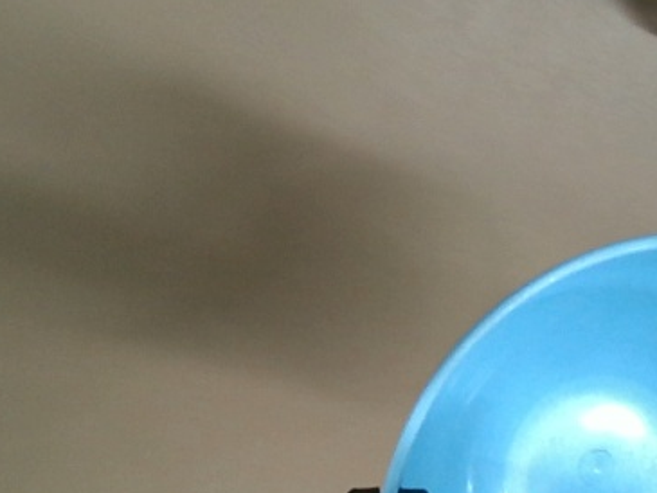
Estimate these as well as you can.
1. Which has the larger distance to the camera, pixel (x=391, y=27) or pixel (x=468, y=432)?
pixel (x=391, y=27)
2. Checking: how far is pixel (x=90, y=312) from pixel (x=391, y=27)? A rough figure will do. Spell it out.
twenty-three centimetres
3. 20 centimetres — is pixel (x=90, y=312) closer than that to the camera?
nope
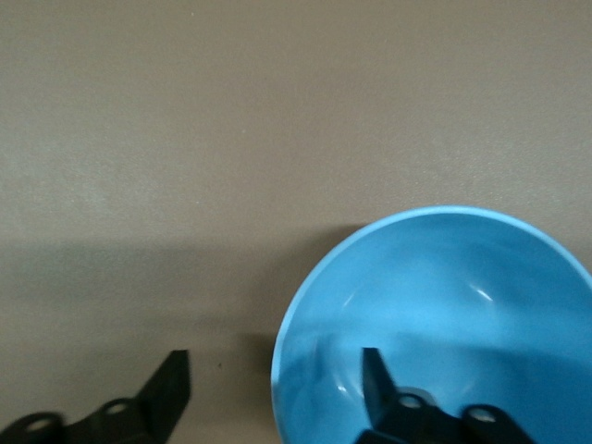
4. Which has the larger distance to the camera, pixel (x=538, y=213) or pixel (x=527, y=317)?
pixel (x=538, y=213)
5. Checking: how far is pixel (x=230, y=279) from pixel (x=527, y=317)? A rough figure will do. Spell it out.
fourteen centimetres
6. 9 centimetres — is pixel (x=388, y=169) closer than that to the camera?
nope
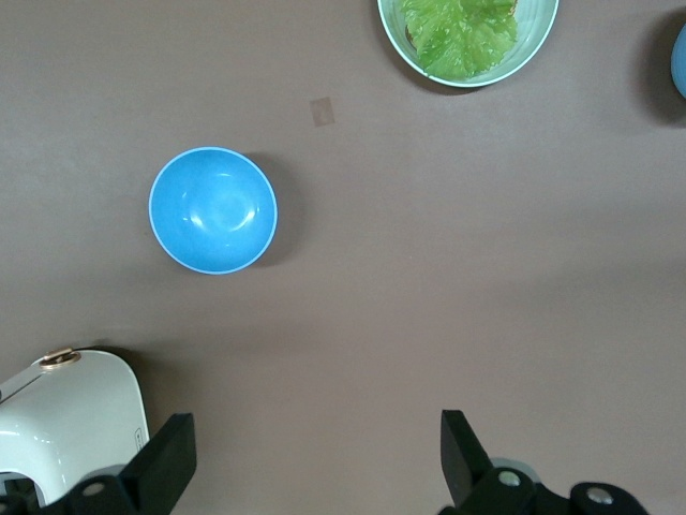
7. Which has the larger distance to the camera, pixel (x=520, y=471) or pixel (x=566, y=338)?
pixel (x=566, y=338)
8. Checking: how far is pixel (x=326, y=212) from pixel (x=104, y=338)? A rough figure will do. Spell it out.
thirty-two centimetres
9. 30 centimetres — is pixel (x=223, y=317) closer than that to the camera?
nope
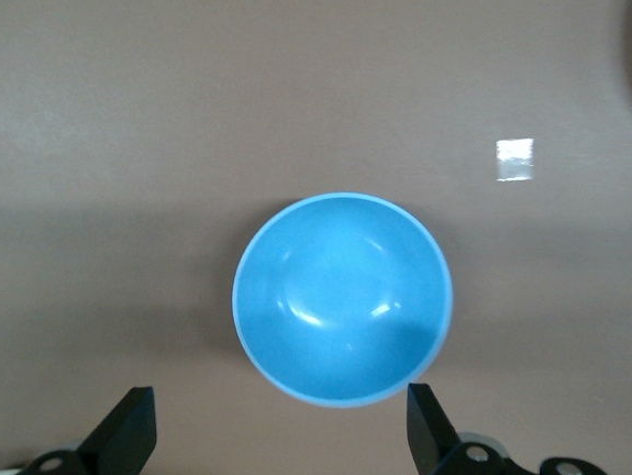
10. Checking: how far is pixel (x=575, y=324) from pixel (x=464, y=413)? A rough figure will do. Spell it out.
eleven centimetres
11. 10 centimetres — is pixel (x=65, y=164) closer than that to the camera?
nope
